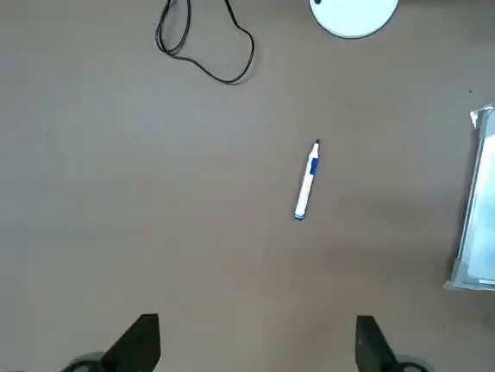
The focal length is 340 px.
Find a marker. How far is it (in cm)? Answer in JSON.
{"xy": [307, 180], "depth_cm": 56.0}
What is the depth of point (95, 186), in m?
0.594
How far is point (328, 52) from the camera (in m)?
0.534
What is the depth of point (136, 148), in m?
0.579
